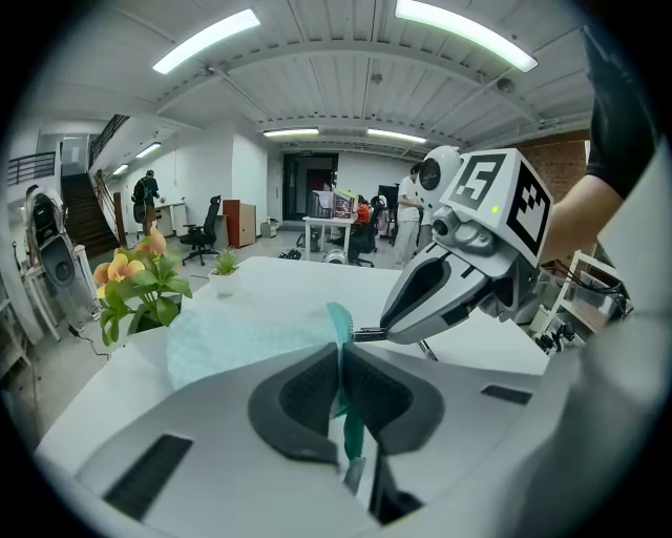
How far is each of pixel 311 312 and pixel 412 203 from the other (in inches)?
82.59

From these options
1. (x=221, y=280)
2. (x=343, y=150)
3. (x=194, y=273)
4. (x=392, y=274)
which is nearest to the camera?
(x=221, y=280)

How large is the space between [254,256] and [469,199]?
540 millimetres

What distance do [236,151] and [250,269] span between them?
11.651 feet

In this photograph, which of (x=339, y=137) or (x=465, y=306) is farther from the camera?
(x=339, y=137)

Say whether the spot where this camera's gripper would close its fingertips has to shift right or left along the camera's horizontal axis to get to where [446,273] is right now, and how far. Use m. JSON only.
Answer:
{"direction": "right", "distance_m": 0.090}

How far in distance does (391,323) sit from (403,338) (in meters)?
0.020

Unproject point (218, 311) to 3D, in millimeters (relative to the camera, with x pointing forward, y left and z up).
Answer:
(230, 203, -75)

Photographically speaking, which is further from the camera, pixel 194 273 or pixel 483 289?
pixel 194 273

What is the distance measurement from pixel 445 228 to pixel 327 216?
1803mm

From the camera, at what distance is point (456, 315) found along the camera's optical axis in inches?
4.34

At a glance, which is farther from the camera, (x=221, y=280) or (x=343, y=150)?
(x=343, y=150)

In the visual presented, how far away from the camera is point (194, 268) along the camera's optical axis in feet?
6.350

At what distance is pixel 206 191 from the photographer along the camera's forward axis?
2.562m

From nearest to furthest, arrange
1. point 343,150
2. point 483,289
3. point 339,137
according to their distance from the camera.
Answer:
point 483,289
point 339,137
point 343,150

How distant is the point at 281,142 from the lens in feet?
11.771

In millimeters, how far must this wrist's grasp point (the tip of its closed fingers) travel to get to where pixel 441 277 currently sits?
125

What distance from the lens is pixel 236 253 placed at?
258.4 centimetres

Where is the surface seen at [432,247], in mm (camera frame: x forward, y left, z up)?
(166, -109, 24)

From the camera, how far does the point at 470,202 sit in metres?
0.107

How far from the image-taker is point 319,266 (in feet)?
1.503

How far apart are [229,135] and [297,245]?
2682mm

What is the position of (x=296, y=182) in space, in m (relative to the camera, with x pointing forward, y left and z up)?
(4.518, 1.266, 2.683)

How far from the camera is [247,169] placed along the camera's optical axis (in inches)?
113.59

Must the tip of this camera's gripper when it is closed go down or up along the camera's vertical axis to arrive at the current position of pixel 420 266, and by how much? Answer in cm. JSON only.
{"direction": "up", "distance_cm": 5.5}

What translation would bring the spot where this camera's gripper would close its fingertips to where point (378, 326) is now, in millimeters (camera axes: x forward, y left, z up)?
(137, -60, -42)

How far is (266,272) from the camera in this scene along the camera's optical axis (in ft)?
1.278
